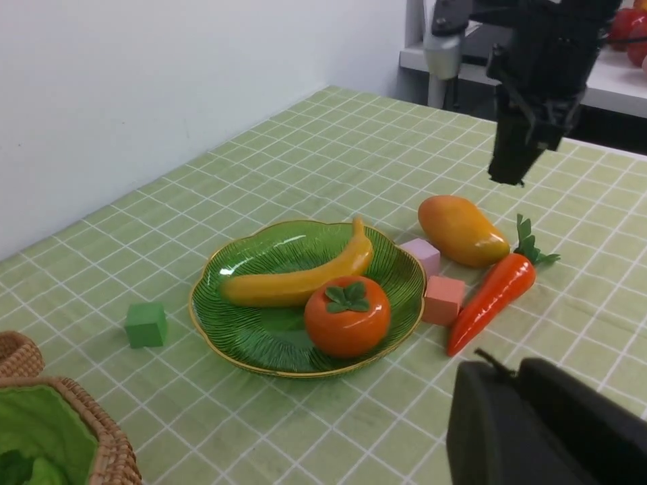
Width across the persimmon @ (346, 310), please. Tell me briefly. The persimmon @ (346, 310): about 86 mm.
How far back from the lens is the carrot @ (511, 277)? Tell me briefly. Roughly 636 mm from the viewpoint.
